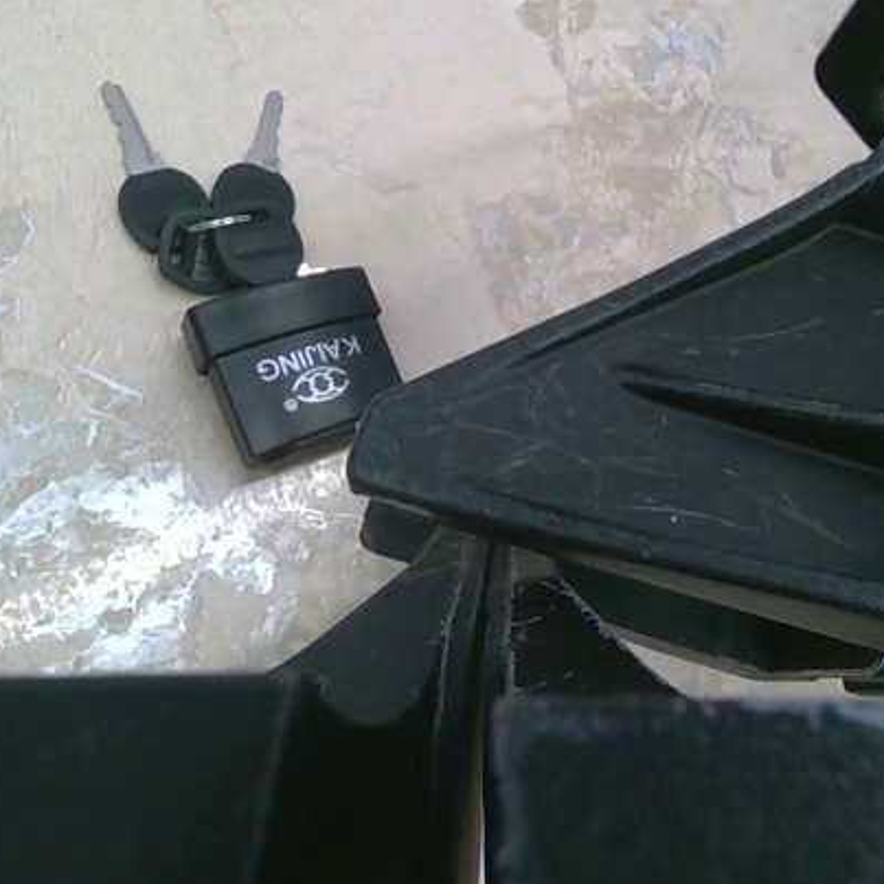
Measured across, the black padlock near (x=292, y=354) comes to 2.1 inches.
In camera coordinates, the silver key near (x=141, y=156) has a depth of 10.8 inches.
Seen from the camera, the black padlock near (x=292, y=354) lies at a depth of 9.9 inches.
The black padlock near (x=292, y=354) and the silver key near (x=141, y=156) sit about 3.5 inches from each other.
